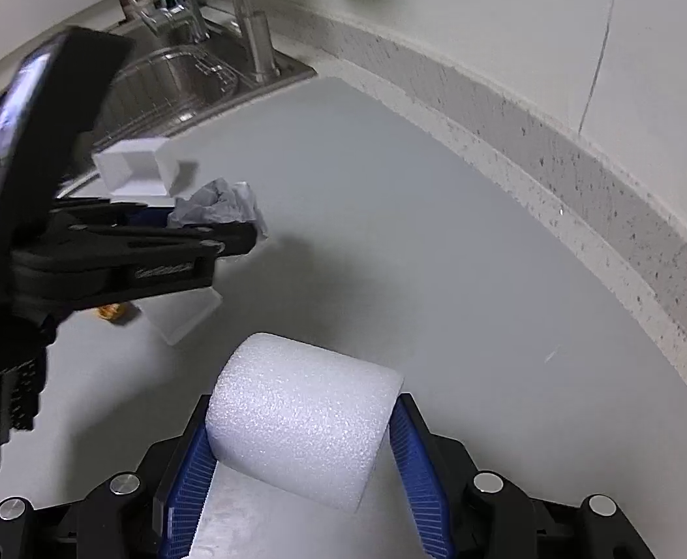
What's the distance from my viewpoint to the point at x=275, y=399 (centimeters)? Just the number. -> 9.8
Give the 3D distance separating the point at x=234, y=219 and the point at x=460, y=553. In centimeters, please. Just the number. -> 22.0
Give the depth of the point at x=228, y=435 relative to the camera. In centimeters, please. Just the number. -> 9.9
What's the range from the camera to the point at x=476, y=435 (centimeters)? Just the number. -> 20.8
Can you tell how much farther the camera is from the point at x=58, y=95 than from the point at x=460, y=553 (centimeters)? Just the number. -> 3.6
